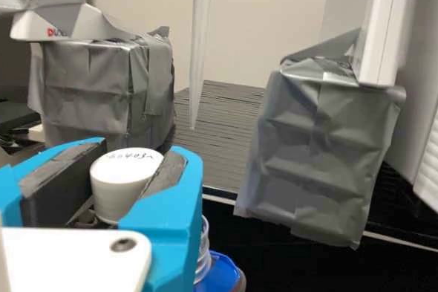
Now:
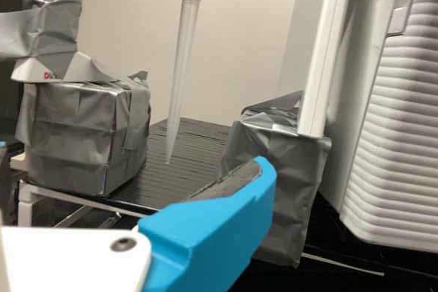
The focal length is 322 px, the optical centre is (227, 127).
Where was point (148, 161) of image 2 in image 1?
[177, 128]
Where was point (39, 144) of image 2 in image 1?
[52, 112]
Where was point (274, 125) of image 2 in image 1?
[325, 74]
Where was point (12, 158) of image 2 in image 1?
[30, 129]
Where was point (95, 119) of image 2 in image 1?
[109, 81]
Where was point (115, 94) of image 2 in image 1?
[128, 50]
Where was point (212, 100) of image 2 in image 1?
[244, 60]
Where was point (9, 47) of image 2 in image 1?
[3, 0]
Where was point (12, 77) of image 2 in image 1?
[12, 35]
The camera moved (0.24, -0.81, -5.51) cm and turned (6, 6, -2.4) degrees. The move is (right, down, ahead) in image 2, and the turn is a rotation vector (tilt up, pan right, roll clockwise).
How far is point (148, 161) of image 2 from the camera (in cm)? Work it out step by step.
In image 1: (177, 128)
Lens distortion: small
With the camera's turn undone = (177, 128) rotated by (-6, -6, 2.4) degrees = (141, 159)
Disparity in x = 141 - 148 = -7 px, too small to triangulate
Estimated depth ≈ 47.4 cm
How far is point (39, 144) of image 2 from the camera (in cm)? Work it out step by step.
In image 1: (52, 112)
Lens distortion: small
With the camera's turn undone = (52, 112) rotated by (-6, -6, 2.4) degrees = (6, 137)
Disparity in x = 6 - 39 = -33 px
Pixels from centre = 6 - 227 = -221 px
Depth = (focal length * move right - pixels from centre * move ahead) / disparity = (322 * 0.24 - (-221) * (-5.51)) / (-33) = (77.28 - 1217.71) / (-33) = -1140.43 / (-33) = 34.6 cm
